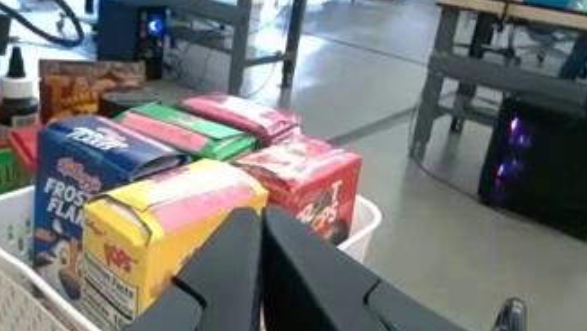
<question>Estimate depth: the colourful packets at pixel (166,207). Measure in millimetres. Digits only.</question>
<answer>223</answer>
<question>Estimate depth: pixel (494,209). Measure in millimetres. Digits only.</question>
<answer>2163</answer>
<question>Estimate depth: pixel (519,13). Measure in millimetres. Digits only.</question>
<answer>1708</answer>
<question>Estimate depth: pixel (512,213). Measure in millimetres. Digits only.</question>
<answer>2145</answer>
<question>Estimate depth: pixel (239,283). Measure in millimetres. Digits only.</question>
<answer>75</answer>
<question>Estimate depth: pixel (207,213). Measure in millimetres. Digits only.</question>
<answer>233</answer>
<question>What distance separates pixel (232,130) from the colourful packets at pixel (166,207) in millimetres? Digits only.</question>
<answer>102</answer>
<question>From the camera's point of view, is pixel (232,130) more than 590 mm away? Return a boolean.</question>
<answer>false</answer>
